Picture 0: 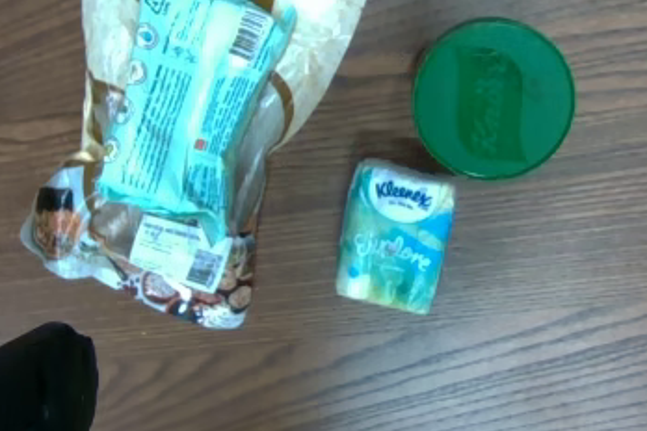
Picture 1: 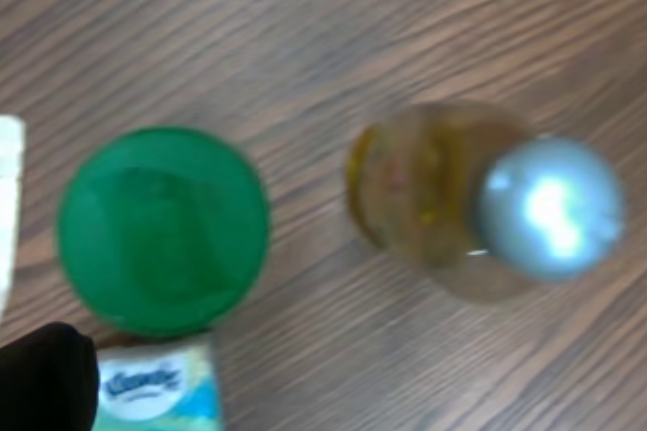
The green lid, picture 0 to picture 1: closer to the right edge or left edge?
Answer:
Left edge.
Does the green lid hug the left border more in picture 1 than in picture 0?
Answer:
Yes.
